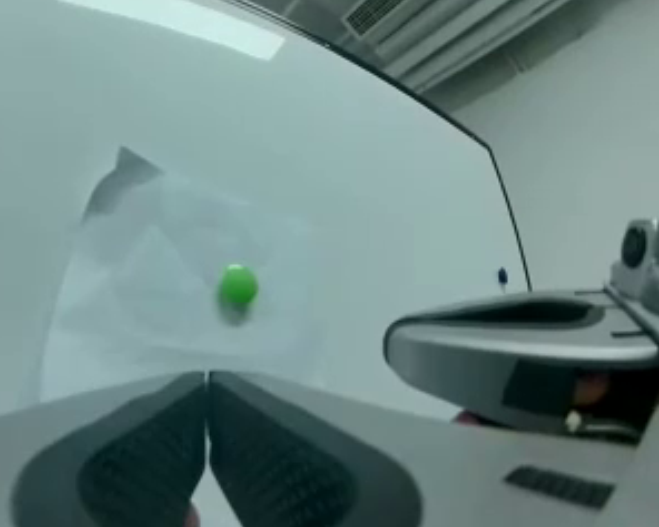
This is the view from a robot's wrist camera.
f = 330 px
(1) which is nearer, the sheet seen at (159,292) or point (317,227)
Solution: The nearer to the camera, of the sheet seen at (159,292) and point (317,227), is the sheet seen at (159,292).
(2) which is nearer, point (23,163) or point (370,459)
Solution: The nearer to the camera, of point (23,163) and point (370,459), is point (370,459).
(3) which is nearer, point (439,112) or point (103,34)
Solution: The nearer to the camera, of point (439,112) and point (103,34), is point (103,34).
